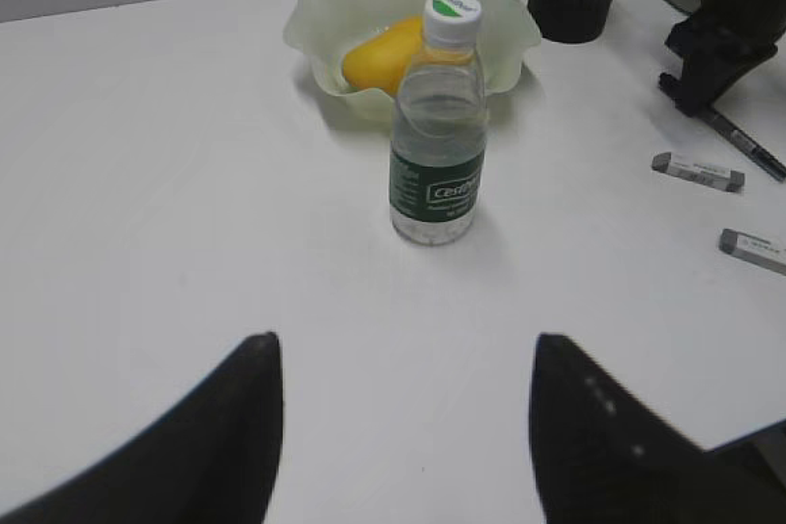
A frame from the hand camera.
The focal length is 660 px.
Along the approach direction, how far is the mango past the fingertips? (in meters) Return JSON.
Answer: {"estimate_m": 0.439}
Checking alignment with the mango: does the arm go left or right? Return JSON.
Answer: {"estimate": "left"}
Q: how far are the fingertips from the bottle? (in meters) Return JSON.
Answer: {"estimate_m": 0.276}
